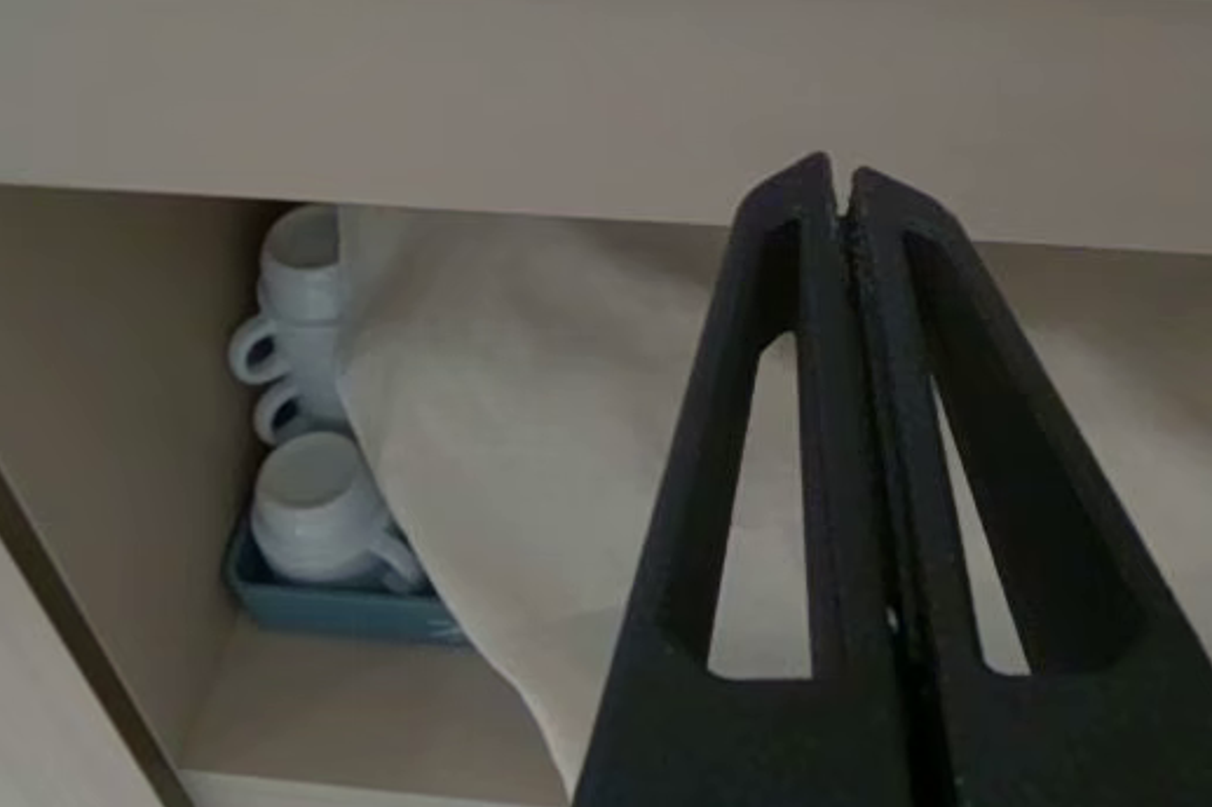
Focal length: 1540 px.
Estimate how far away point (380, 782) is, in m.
0.74
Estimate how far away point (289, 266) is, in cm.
75.6
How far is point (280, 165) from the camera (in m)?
0.45
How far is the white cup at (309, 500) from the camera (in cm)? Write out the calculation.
Physical size ≈ 7.9 cm
Opposite edges: (281, 446), (353, 586)
Size in pixels = √((353 - 281)² + (586 - 446)²) = 157 px
Distance = focal length × physical size / size in pixels = 1540 × 7.9 / 157 = 77.5 cm
